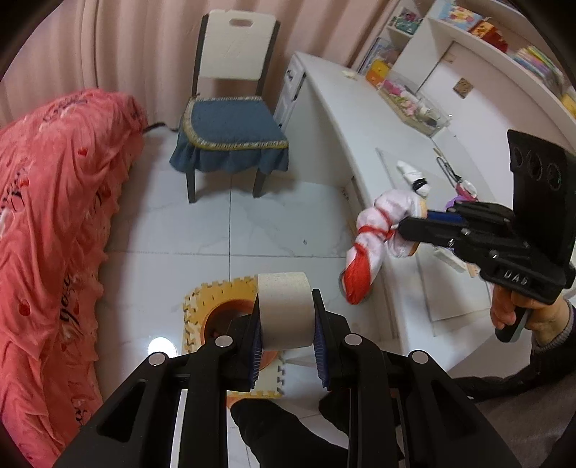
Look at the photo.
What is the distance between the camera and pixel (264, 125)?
86.2cm.
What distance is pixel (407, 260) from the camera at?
33.4cm.
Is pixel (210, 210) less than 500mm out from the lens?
No.
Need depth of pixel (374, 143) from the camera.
48.9cm.
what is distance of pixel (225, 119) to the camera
81.2cm.
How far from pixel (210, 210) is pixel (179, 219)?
16.7cm.
